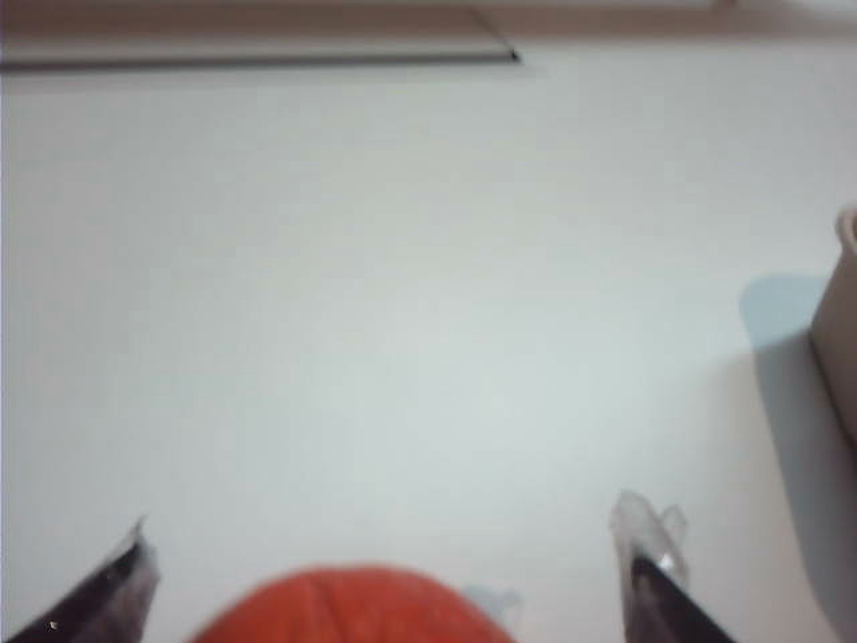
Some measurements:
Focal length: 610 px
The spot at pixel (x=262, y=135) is zero inches above the tabletop.
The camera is six inches above the tabletop.
